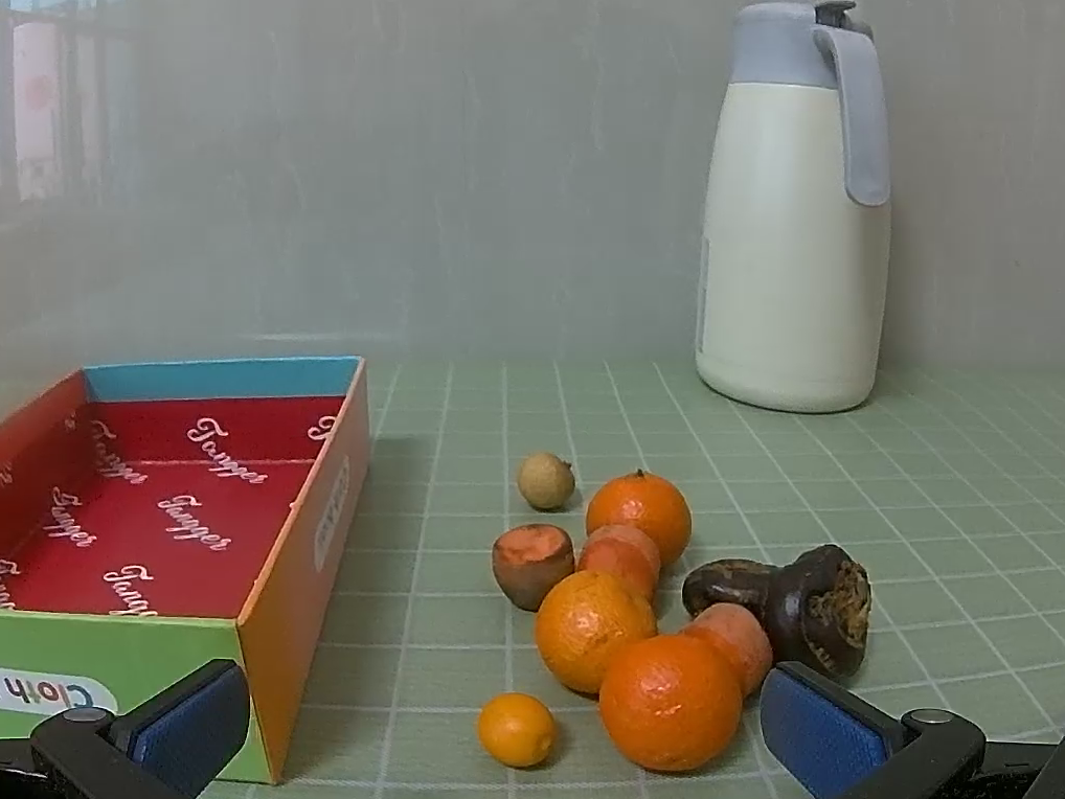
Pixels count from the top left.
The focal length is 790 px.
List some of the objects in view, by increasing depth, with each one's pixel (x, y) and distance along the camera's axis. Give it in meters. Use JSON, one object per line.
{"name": "orange fruit", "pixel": [670, 703], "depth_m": 0.205}
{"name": "orange fruit", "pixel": [517, 730], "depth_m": 0.216}
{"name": "orange fruit", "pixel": [737, 634], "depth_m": 0.233}
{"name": "brown chestnut", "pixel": [816, 613], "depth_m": 0.234}
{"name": "orange fruit", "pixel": [587, 616], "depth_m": 0.239}
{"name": "brown chestnut", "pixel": [745, 583], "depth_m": 0.256}
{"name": "orange fruit", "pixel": [625, 551], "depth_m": 0.286}
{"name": "orange fruit", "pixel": [648, 502], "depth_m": 0.308}

